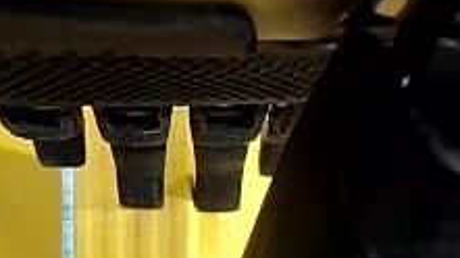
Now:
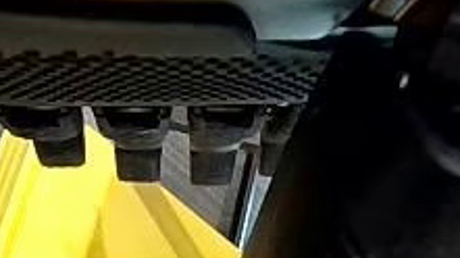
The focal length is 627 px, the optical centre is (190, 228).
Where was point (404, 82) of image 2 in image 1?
on the gripper
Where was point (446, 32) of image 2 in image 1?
on the gripper
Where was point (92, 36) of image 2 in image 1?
on the gripper
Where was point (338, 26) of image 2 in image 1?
on the gripper
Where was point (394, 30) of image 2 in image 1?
on the gripper
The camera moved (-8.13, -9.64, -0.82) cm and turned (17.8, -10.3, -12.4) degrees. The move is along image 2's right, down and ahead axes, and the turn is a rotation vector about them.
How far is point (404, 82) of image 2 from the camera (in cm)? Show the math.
Match in image 1: it moves with the camera, so can't triangulate
Depth ≈ 5.4 cm
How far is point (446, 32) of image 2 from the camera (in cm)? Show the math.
Match in image 1: it moves with the camera, so can't triangulate
Depth ≈ 5.3 cm
